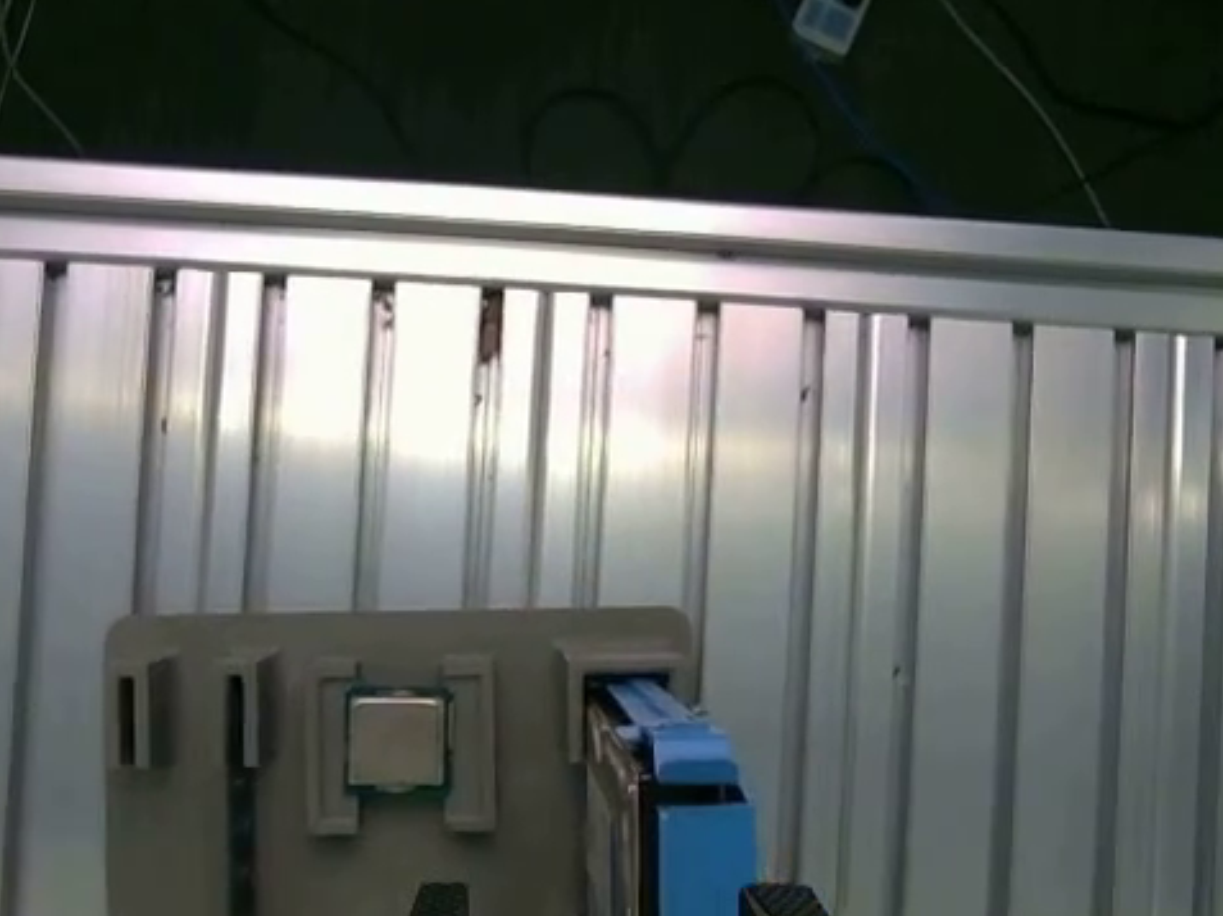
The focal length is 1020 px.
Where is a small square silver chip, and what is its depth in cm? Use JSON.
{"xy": [398, 742], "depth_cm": 34.6}
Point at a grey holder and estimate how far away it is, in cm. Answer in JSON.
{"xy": [185, 670], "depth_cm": 35.5}
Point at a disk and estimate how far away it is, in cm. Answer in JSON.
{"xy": [678, 840], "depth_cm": 21.0}
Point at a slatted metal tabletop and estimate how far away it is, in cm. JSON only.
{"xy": [1006, 670], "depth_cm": 37.6}
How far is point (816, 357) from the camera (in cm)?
38.4
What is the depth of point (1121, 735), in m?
0.377
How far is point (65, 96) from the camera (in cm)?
120.8
